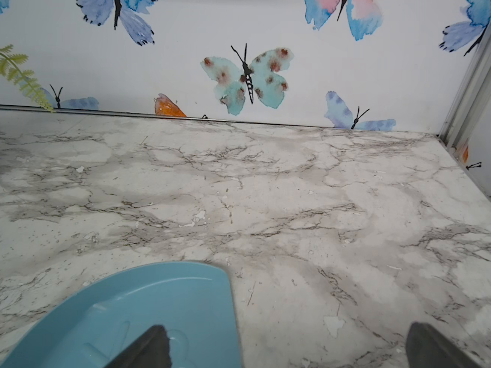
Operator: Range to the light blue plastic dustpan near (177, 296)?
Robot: approx. 20.2 centimeters
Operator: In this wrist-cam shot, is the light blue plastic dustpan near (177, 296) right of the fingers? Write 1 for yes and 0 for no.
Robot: 0
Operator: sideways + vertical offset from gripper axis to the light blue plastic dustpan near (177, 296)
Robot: 8.6 centimeters to the left and 6.9 centimeters down
